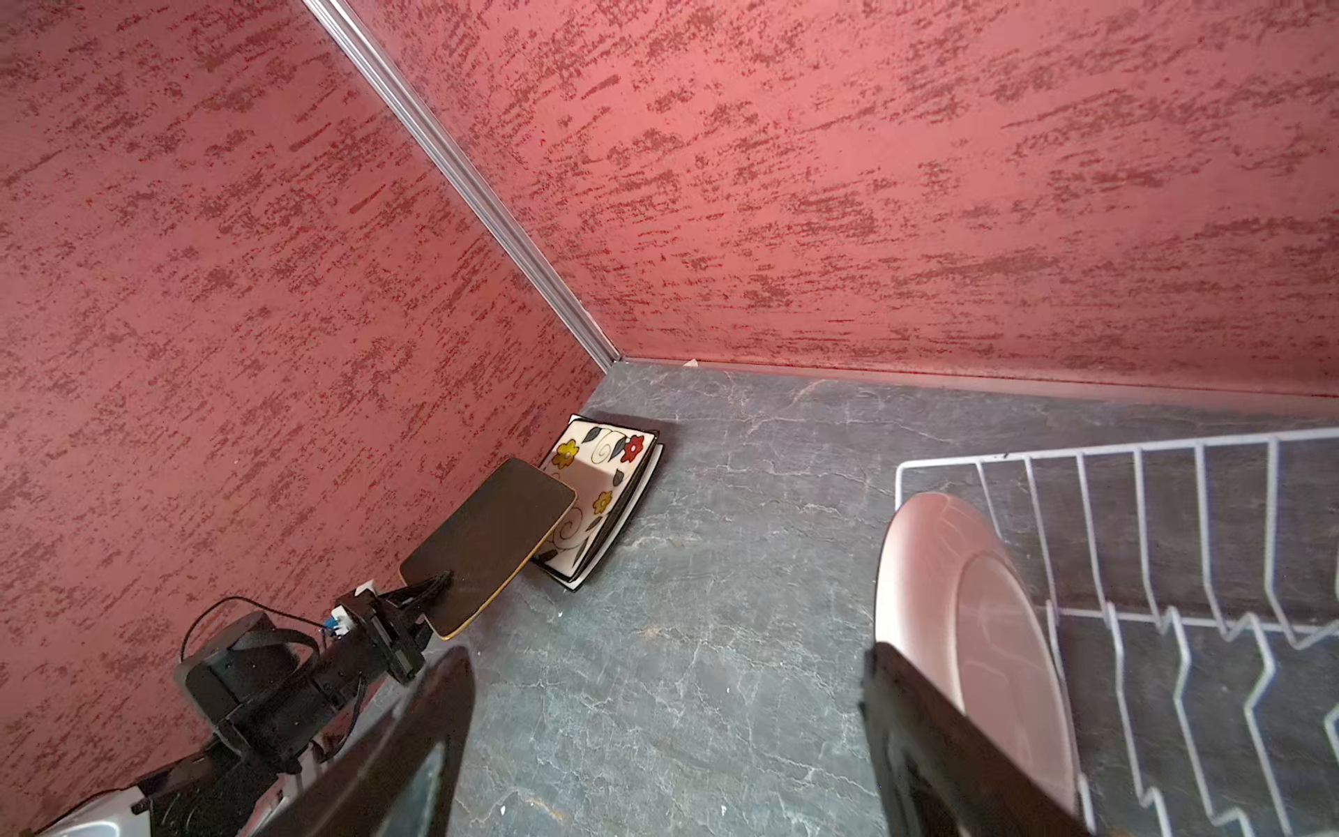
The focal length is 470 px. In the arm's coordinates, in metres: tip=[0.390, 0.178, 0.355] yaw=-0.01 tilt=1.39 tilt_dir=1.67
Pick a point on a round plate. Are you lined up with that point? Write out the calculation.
Round plate: pixel (971, 601)
Where the gripper would land if lowered vertically: below the image
Offset right in the image ≈ 0.072 m
Offset up in the image ≈ 0.080 m
Image right, in the arm's axes = (cos(yaw), sin(yaw)) = (cos(-0.01), sin(-0.01)) = (1.000, -0.010)
Image up, in the arm's axes = (-sin(yaw), cos(yaw)) = (0.010, 1.000)
Move = offset right · image right + offset up · image up = 0.072 · (1.000, -0.010) + 0.080 · (0.010, 1.000) = (0.073, 0.079) m
Goal = tip + move = (0.390, 0.178) + (0.073, 0.079) = (0.463, 0.257) m
Distance to move = √(0.073² + 0.079²) = 0.108 m
Lined up (within 0.02 m)? 0.108 ≥ 0.02, so no
